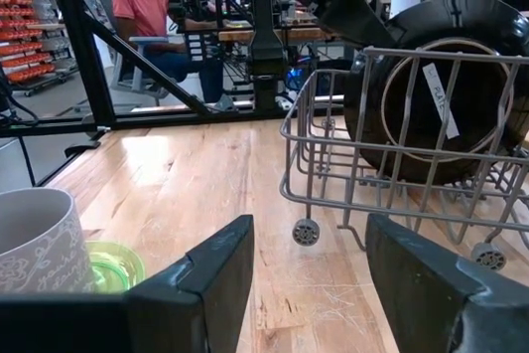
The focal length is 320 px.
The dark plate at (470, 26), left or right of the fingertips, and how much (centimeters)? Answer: Right by 17 cm
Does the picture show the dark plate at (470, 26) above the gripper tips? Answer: Yes
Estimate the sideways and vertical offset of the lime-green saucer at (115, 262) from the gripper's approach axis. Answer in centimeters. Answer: Left by 18 cm, down by 14 cm
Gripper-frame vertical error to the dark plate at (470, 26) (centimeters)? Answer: Up by 8 cm
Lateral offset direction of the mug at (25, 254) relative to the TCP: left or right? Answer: Left
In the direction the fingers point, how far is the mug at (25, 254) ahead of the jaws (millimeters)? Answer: 89 mm
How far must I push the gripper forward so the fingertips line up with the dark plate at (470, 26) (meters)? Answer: 0.24 m
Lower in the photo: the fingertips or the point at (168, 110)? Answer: The fingertips
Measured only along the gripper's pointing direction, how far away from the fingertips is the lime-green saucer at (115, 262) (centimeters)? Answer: 18 cm
